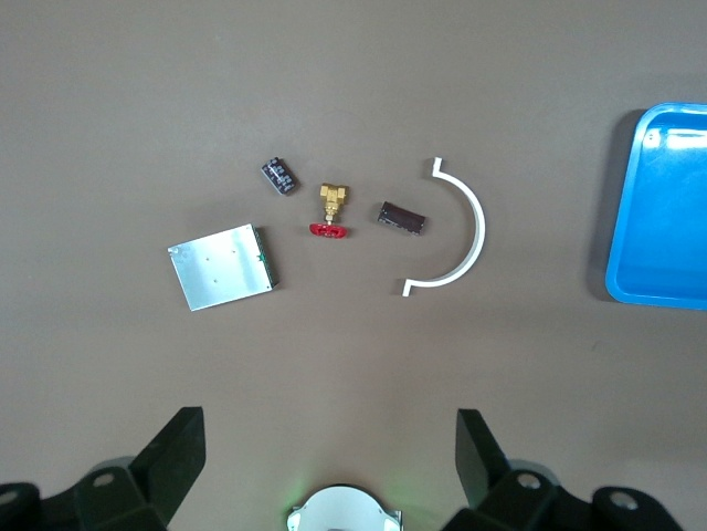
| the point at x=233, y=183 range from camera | 62.2 cm. |
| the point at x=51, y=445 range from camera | 73.5 cm. |
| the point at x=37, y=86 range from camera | 61.1 cm. |
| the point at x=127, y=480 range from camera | 10.5 cm. |
